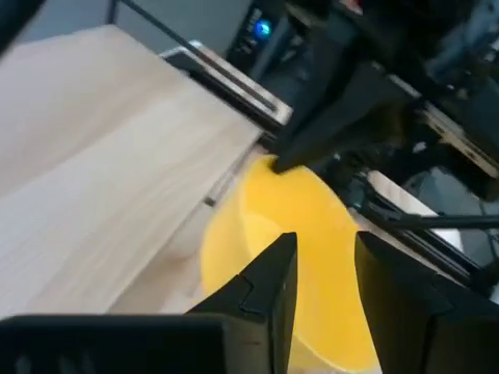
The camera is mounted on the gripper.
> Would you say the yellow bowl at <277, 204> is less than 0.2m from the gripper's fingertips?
Yes.
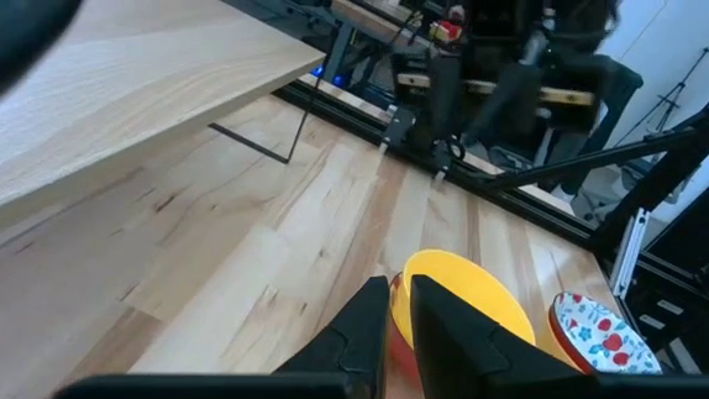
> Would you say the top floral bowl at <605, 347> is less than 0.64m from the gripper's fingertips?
Yes.
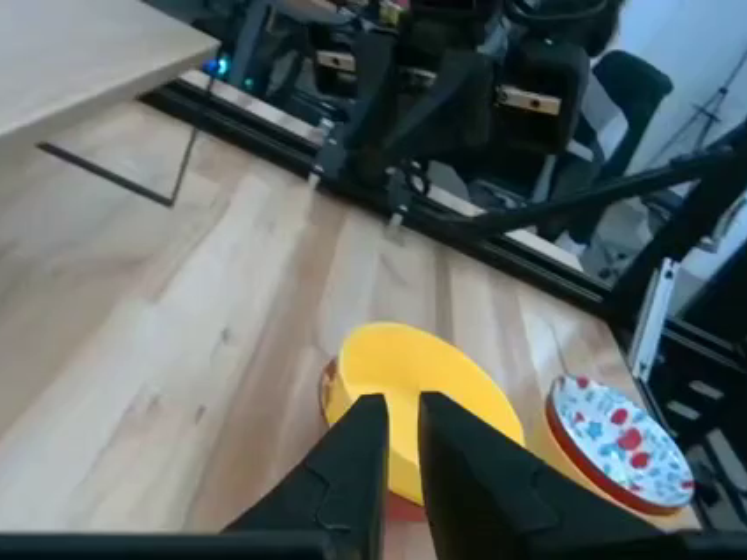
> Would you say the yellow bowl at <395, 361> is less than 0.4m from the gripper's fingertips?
Yes.
